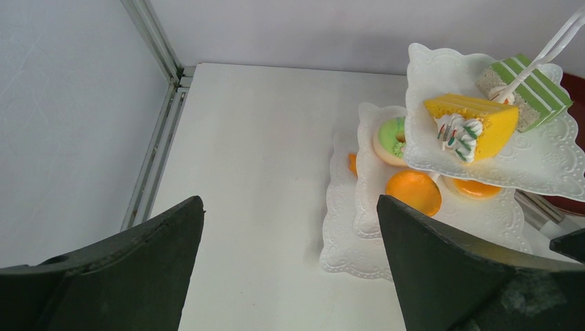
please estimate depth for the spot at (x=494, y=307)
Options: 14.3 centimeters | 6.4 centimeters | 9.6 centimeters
6.4 centimeters
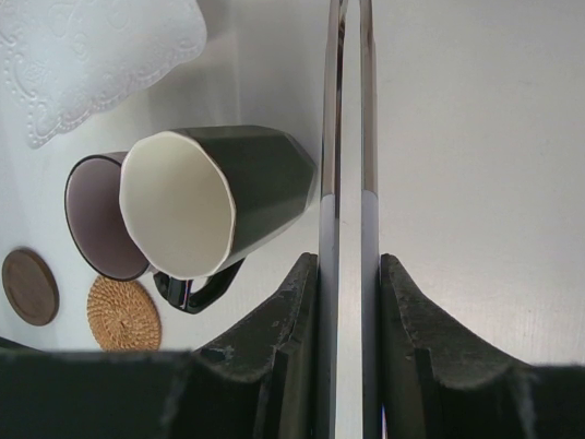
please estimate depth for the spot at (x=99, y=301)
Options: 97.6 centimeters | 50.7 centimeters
50.7 centimeters
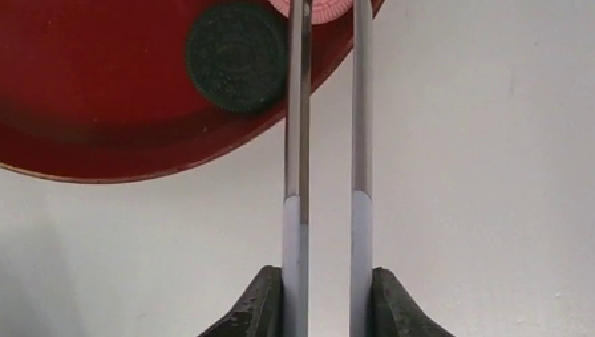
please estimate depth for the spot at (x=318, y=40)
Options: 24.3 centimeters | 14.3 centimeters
24.3 centimeters
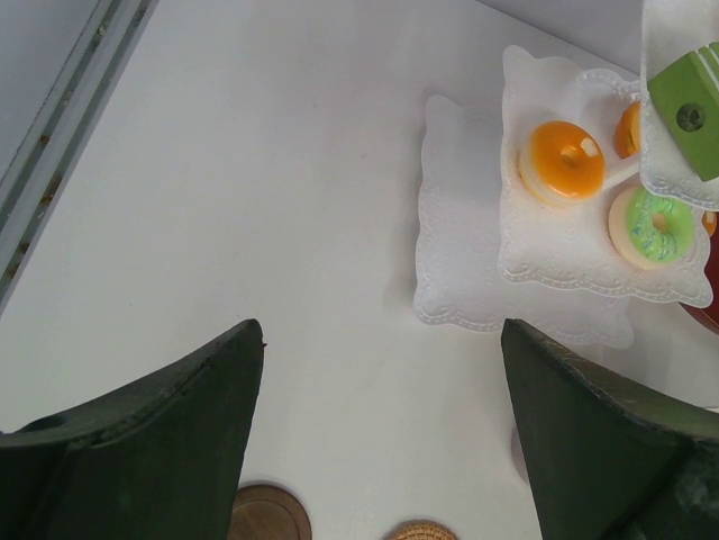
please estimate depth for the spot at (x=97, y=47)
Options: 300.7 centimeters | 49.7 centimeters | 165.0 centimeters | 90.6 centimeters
49.7 centimeters
